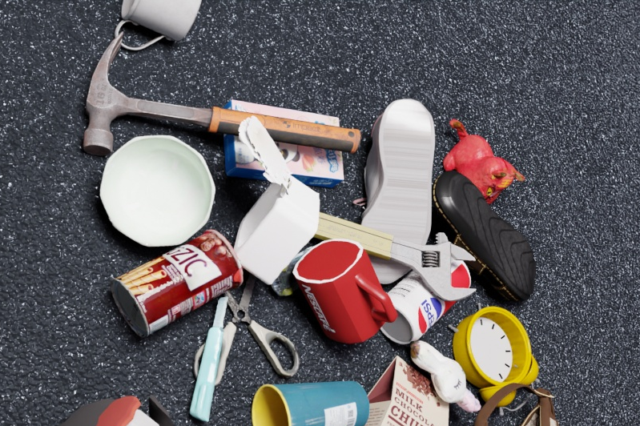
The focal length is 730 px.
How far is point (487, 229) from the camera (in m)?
1.004
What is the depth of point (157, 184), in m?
0.763
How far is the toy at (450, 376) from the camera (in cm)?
93.8
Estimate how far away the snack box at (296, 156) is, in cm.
92.1
